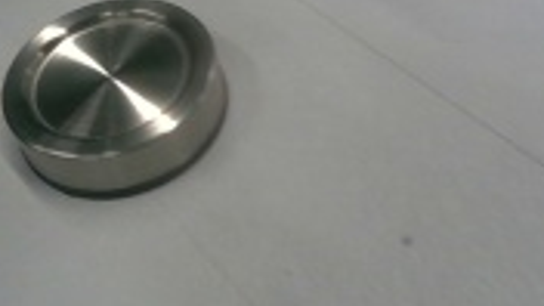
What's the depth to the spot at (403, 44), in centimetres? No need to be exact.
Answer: about 24 centimetres
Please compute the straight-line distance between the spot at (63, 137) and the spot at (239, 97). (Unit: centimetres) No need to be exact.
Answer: about 6 centimetres
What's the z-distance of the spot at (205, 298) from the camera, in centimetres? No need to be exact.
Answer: about 19 centimetres
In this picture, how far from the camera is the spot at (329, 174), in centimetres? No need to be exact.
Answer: about 21 centimetres
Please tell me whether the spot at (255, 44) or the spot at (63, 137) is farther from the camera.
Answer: the spot at (255, 44)
